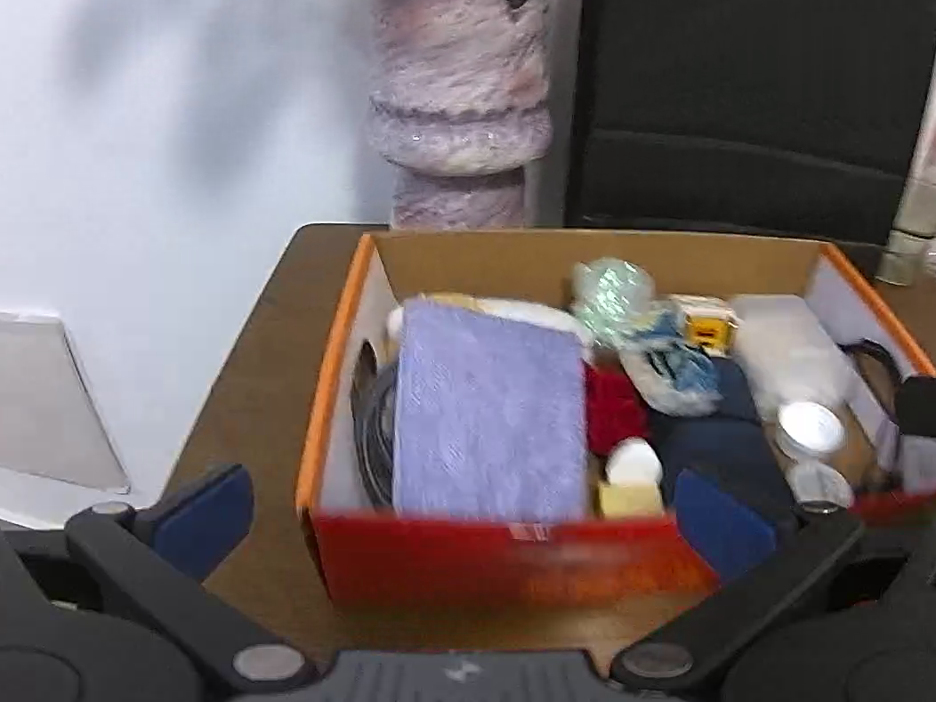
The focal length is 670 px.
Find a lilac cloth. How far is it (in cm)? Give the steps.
Position in the image: (487, 413)
Edge pixels: (394, 408), (586, 416)
Apparent size = √((586 - 394)² + (416 - 408)²) = 192 px
Actual size ≈ 9.5 cm
Distance = focal length · actual size / apparent size = 670 · 9.5 / 192 = 33.2 cm
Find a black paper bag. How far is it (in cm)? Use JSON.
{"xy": [754, 66], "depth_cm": 39.3}
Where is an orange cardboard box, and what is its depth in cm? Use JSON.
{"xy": [335, 386], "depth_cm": 30.1}
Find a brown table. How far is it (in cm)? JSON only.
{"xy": [246, 351], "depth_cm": 42.6}
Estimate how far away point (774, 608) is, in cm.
6.7
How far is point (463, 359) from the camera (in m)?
0.32
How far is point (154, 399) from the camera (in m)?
0.76
